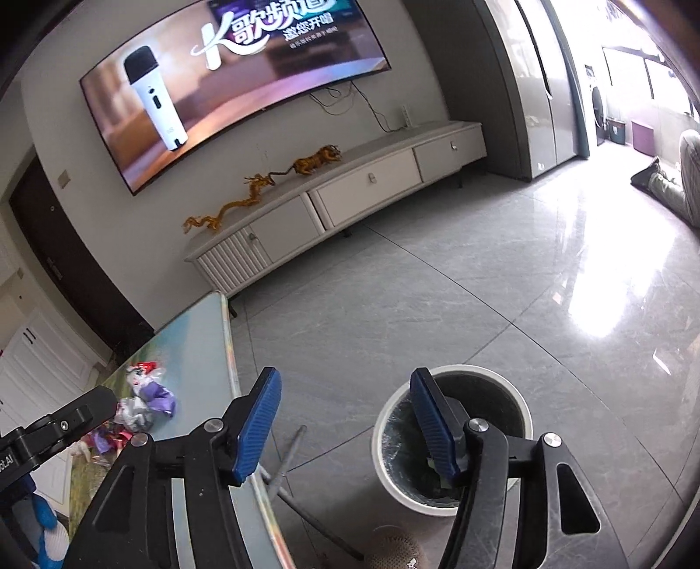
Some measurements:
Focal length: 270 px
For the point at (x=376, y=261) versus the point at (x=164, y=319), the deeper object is the point at (x=164, y=319).
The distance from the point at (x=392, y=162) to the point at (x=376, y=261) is 0.53 m.
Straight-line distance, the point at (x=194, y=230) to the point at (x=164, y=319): 0.62 m.
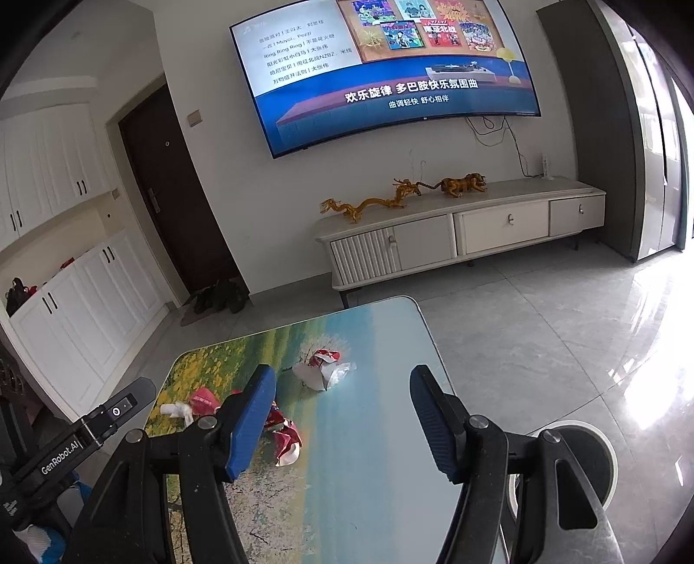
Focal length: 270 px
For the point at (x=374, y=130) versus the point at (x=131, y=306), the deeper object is the point at (x=131, y=306).
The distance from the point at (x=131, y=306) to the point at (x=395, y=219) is 2.11 m.
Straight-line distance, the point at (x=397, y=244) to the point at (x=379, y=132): 0.58 m.
